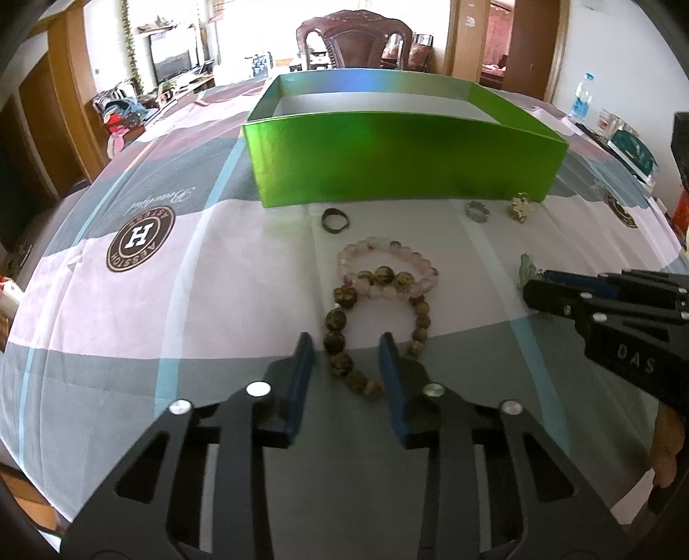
Question: Is it more than 6 cm from the camera to the table near (142, 327)?
Answer: yes

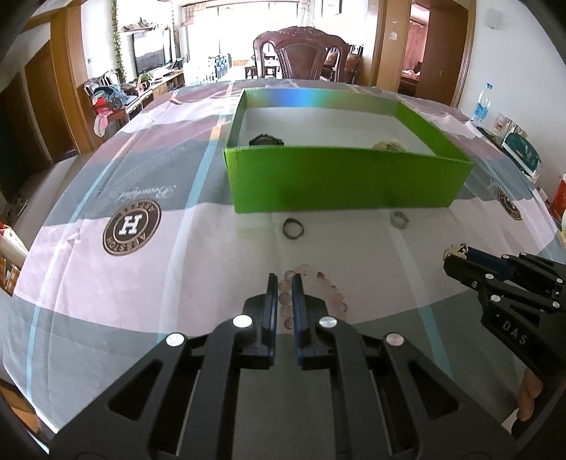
Question: Is it more than 30 cm from the camera to the green box near (340, 180)?
Answer: no

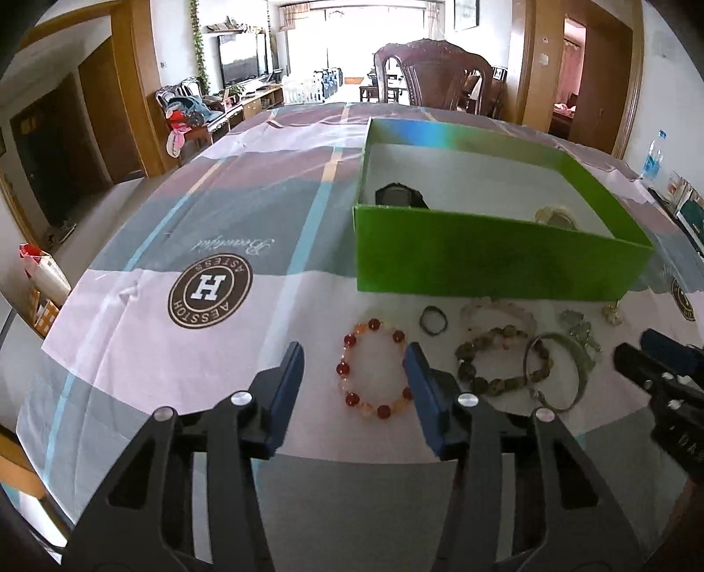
Question: Is it more than 20 cm from the camera to the tablecloth near (176, 210)?
Answer: yes

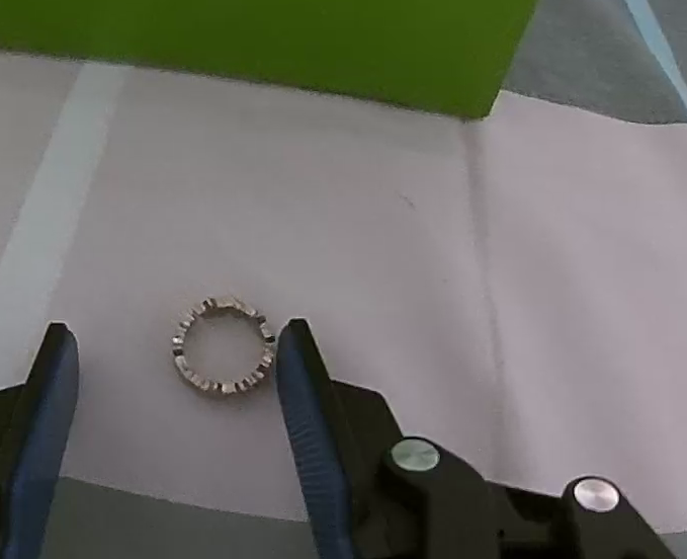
Question: Is it more than 5 cm from the camera to pixel (104, 558)?
Answer: yes

